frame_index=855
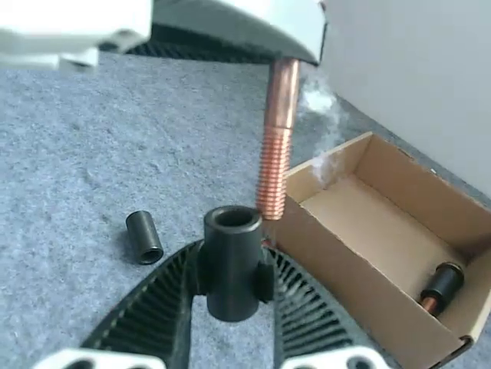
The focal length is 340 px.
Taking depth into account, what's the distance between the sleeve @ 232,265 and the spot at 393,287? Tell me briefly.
About 137 millimetres.

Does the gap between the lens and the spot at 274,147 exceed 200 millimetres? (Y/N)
N

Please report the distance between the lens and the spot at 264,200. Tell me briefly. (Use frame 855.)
Depth: 114 millimetres.

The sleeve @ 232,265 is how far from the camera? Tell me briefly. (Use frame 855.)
It's 107 millimetres away.

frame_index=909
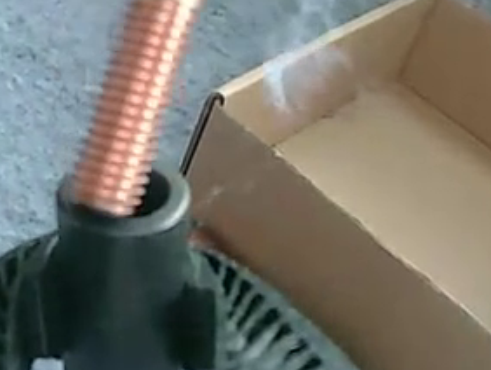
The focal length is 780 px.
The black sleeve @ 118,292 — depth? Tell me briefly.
108 millimetres or so.

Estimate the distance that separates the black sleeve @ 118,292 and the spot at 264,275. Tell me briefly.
~156 millimetres

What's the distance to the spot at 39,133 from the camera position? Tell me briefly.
The spot at 39,133 sits about 283 millimetres away.

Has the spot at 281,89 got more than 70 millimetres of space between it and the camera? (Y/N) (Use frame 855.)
Y

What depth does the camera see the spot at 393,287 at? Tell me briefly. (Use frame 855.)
Roughly 205 millimetres from the viewpoint.

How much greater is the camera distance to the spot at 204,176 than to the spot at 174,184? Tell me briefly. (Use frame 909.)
Around 150 millimetres deeper.

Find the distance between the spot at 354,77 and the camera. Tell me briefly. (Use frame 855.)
Looks like 500 millimetres.

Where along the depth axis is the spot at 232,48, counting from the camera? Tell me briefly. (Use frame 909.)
359 millimetres from the camera.

